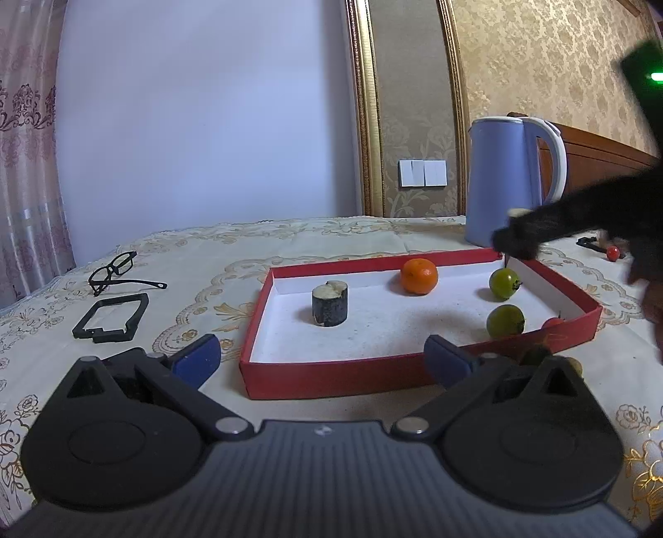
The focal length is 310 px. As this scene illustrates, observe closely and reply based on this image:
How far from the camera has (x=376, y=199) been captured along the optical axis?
3.234 feet

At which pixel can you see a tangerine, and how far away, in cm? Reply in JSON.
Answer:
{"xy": [419, 276], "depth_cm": 32.8}

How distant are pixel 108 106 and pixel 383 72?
1.041 meters

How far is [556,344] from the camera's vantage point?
19.4cm

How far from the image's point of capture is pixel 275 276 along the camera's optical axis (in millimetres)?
363

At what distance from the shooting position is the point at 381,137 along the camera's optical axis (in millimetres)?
942

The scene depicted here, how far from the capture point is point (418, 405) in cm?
18.2

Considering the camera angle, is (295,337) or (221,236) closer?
(295,337)

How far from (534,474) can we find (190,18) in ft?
4.434

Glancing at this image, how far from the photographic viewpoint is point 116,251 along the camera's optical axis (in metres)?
0.665

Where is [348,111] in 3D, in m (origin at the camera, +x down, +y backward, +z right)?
(-0.526, -0.990, 0.091)

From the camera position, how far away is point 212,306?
34.9 centimetres

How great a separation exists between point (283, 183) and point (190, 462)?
3.450ft

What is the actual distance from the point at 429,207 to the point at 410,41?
61.0 centimetres

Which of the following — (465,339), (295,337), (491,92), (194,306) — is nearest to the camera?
(465,339)

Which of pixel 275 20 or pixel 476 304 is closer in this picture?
pixel 476 304

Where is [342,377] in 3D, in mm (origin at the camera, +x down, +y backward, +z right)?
(75, -191, 13)

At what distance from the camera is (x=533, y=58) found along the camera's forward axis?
90.6 centimetres
